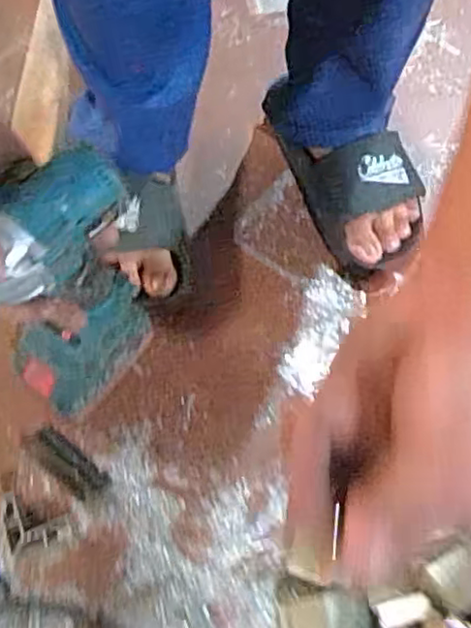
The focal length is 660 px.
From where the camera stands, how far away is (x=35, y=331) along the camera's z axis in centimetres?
54.6

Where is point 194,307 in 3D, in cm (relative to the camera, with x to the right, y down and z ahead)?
(-4.1, -0.6, 65.3)

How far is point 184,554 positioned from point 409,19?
469 millimetres

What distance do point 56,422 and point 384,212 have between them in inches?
15.07

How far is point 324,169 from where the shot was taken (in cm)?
69.2

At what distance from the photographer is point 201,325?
2.122 feet

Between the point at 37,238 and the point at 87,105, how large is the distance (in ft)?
1.045

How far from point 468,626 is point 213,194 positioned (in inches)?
18.93

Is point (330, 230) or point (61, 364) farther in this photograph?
point (330, 230)

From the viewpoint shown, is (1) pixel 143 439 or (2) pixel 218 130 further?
(2) pixel 218 130

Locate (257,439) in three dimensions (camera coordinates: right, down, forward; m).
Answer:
(0.020, 0.112, 0.590)

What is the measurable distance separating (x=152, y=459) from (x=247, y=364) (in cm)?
12.5

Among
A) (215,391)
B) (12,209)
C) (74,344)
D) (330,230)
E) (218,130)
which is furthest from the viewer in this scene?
(218,130)

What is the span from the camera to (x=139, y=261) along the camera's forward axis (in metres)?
0.649

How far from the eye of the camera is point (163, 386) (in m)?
0.616

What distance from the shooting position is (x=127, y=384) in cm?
61.5

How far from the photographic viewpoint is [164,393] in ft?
2.010

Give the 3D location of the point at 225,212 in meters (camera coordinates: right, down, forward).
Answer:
(-0.011, -0.111, 0.715)

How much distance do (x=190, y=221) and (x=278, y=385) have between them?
21.0 centimetres

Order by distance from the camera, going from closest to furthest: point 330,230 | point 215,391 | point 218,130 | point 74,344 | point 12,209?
point 12,209 < point 74,344 < point 215,391 < point 330,230 < point 218,130

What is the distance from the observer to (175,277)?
0.649 m

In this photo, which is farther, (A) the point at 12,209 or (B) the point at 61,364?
(B) the point at 61,364

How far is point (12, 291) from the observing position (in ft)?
1.301
